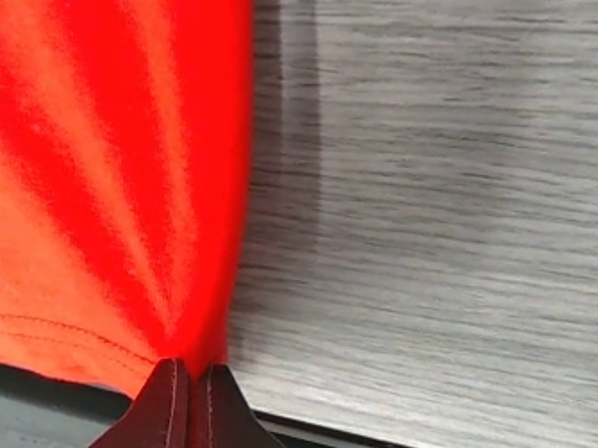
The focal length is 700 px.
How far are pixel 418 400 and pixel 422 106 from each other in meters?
0.065

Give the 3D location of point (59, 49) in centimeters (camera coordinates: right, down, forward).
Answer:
(-4.5, -3.3, 12.9)

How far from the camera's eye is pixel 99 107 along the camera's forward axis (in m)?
0.132

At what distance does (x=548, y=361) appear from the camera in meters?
0.137

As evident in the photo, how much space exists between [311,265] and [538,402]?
5.2 cm

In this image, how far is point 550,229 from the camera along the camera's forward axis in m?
0.124

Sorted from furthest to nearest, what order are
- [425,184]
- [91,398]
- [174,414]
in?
[91,398] → [425,184] → [174,414]

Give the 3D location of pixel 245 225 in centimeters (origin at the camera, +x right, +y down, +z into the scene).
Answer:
(-1.1, 0.1, 14.2)

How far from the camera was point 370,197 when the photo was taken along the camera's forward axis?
13.1cm

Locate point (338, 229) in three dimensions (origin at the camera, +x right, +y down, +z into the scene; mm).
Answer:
(7, 1, 136)

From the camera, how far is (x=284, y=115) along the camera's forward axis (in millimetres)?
128

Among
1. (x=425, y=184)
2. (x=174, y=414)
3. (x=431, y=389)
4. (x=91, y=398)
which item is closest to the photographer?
(x=174, y=414)

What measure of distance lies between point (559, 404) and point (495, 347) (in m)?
0.018

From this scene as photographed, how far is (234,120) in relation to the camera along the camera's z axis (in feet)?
0.411

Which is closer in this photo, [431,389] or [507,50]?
[507,50]

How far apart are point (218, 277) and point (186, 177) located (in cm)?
2.2

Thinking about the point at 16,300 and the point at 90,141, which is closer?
the point at 90,141

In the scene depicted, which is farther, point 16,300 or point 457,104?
point 16,300

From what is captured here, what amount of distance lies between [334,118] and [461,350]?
0.174ft

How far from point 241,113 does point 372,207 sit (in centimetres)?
2.9

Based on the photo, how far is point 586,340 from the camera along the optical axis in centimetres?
13.2

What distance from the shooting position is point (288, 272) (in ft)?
0.475

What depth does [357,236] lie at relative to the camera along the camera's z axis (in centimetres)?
13.6
